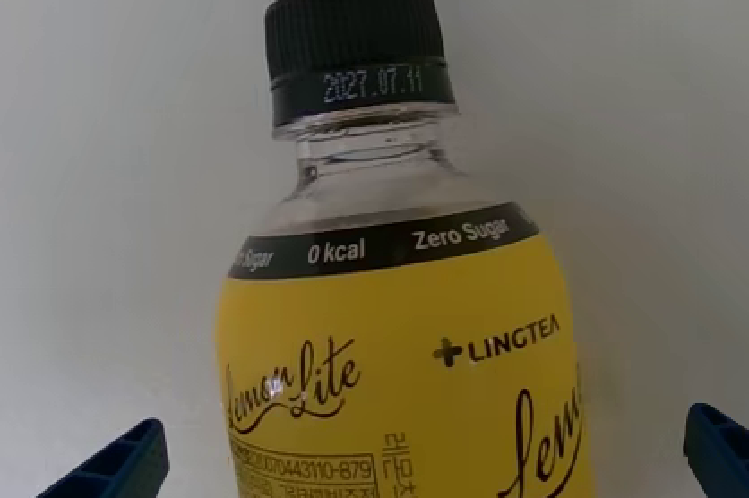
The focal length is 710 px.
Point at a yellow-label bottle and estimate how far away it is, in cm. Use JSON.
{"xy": [421, 495], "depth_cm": 9.9}
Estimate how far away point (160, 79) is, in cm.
16.6
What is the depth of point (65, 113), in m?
0.171
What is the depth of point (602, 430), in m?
0.156
